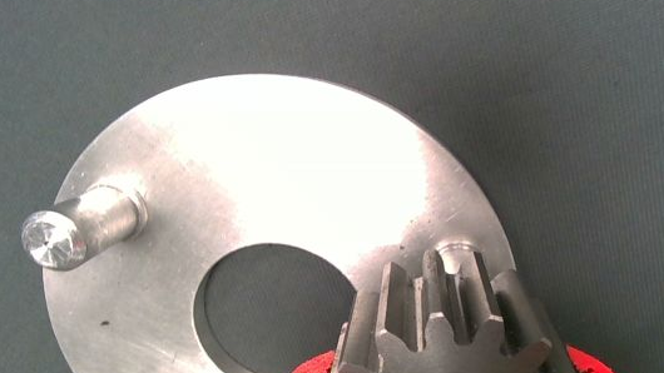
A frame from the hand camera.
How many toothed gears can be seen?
There is one toothed gear.
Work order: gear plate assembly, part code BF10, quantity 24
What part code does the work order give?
BF10
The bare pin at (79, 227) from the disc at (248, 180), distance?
3.7 cm
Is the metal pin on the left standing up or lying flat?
Standing up
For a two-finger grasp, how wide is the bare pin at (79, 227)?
1.4 cm
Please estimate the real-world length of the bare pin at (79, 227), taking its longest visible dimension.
2.7 cm
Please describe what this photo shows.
A shiny, rounded metal plate sits on a dark grey surface, with metal pin work on it and an opening near the bottom. A grey toothed gear is close to the camera at the lower right, with something bright red showing on either side of it.
